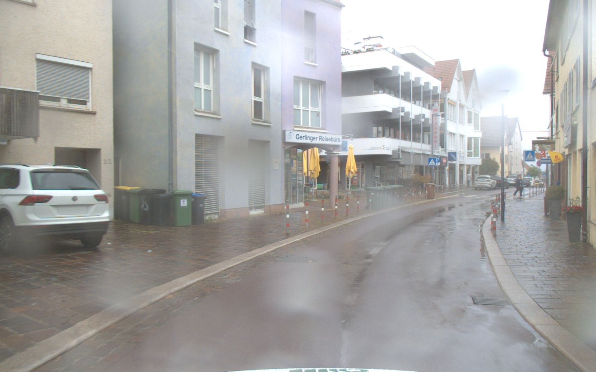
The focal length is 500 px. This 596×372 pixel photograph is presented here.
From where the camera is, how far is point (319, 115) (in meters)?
23.5

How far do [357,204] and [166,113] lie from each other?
13.9 metres

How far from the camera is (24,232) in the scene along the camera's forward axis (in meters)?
9.03

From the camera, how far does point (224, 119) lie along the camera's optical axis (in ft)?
57.6

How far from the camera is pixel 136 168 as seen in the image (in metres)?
17.0

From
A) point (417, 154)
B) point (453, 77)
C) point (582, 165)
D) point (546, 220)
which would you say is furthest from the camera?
point (453, 77)

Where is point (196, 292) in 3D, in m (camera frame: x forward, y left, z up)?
(6.79, 1.44, -1.41)

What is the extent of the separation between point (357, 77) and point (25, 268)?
3992 cm

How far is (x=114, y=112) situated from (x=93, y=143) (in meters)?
1.25

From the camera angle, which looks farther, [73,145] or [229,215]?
[229,215]

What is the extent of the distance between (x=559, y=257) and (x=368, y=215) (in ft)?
38.0

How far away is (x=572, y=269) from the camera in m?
8.61

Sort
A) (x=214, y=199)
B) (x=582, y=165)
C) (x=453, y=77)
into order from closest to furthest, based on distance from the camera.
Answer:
(x=582, y=165) → (x=214, y=199) → (x=453, y=77)

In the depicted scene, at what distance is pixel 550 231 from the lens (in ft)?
49.8

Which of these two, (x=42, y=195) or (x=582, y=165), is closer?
(x=42, y=195)

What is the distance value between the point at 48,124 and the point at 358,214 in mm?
12312

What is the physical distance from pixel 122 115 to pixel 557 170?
21071 millimetres

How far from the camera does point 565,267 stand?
889 cm

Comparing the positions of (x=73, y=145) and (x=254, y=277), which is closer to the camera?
(x=254, y=277)

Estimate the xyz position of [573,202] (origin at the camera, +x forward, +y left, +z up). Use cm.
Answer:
(1284, -694, -47)

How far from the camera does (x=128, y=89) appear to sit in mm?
17212

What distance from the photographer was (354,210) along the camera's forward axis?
2304cm

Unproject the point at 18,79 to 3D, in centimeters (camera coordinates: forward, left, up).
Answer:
(1406, 797, 278)
